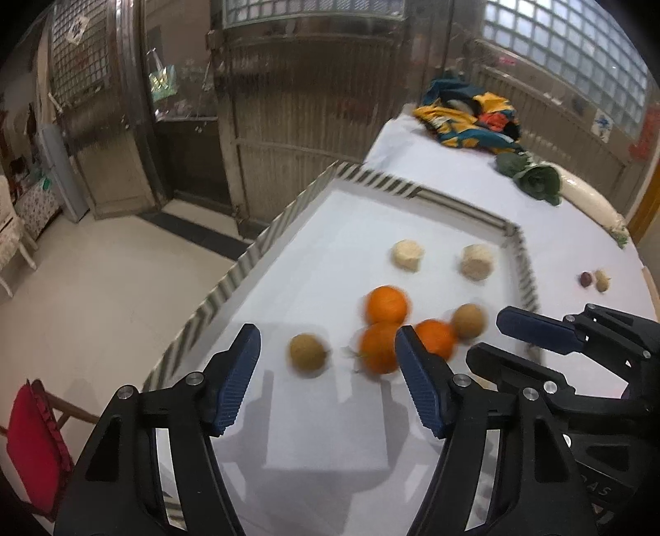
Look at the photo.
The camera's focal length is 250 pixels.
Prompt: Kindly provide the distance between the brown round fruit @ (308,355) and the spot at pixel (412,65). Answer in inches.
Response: The vector from the brown round fruit @ (308,355) to the spot at pixel (412,65) has a length of 29.6 in.

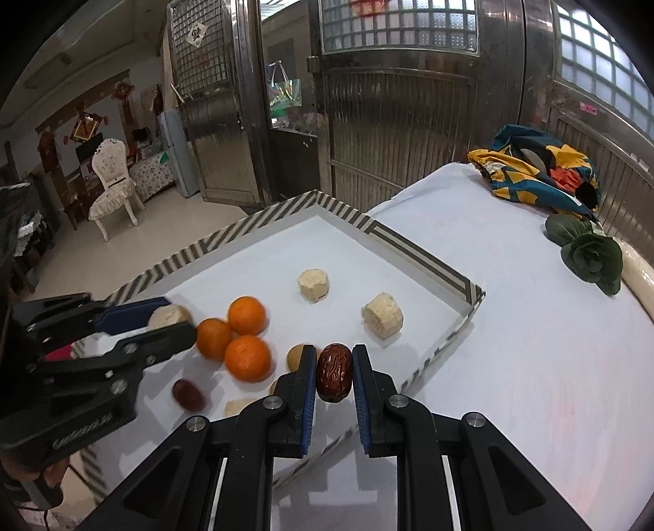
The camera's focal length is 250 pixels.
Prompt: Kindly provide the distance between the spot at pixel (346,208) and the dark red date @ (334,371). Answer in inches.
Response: The vector from the spot at pixel (346,208) to the dark red date @ (334,371) has a length of 7.8 in.

